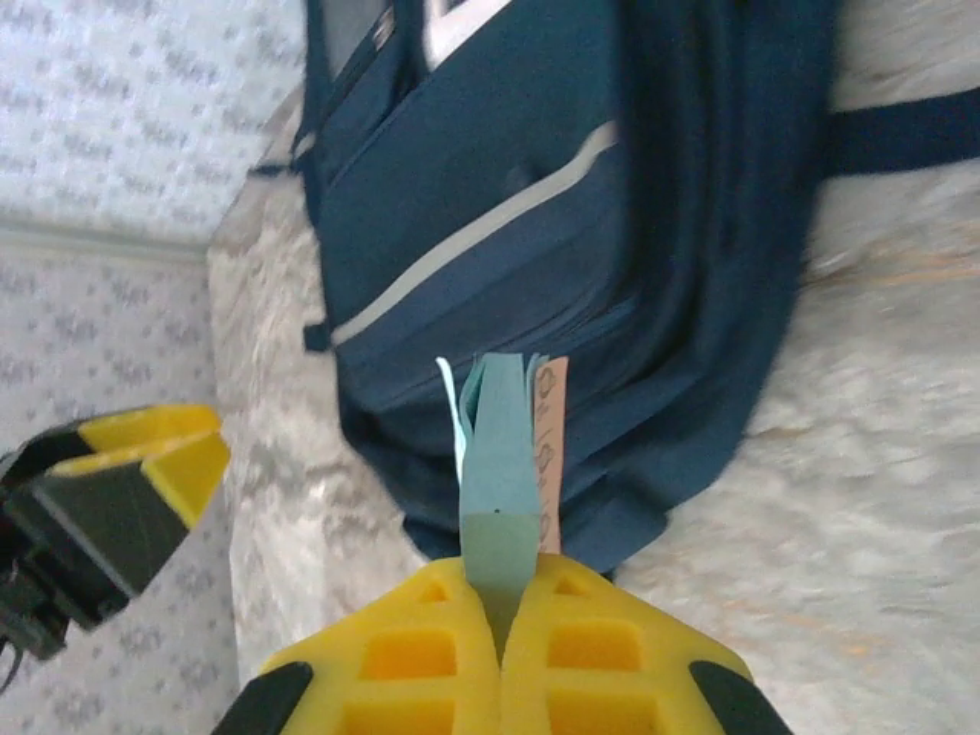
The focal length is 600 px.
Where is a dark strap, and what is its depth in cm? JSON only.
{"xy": [907, 137], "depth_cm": 20.3}
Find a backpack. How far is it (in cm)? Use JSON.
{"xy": [587, 190], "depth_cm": 22.1}
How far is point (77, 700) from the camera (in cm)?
68.8
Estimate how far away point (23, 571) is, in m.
0.198
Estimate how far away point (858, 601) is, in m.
0.214
